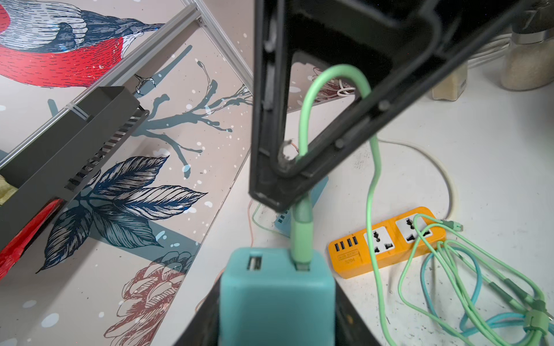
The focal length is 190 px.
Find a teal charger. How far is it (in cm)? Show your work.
Location: (275, 293)
Edge pixels: (219, 296), (335, 298)
Apparent size = √((335 - 219)² + (298 - 296)²) = 116 px
Physical size ≈ 3.8 cm
Depth = focal length × physical size / apparent size = 190 × 3.8 / 116 = 6.2 cm
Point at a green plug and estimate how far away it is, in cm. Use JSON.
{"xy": [302, 236], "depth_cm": 7.0}
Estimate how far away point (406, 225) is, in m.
0.28
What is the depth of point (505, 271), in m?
0.23
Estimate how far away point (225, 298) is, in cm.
6.3
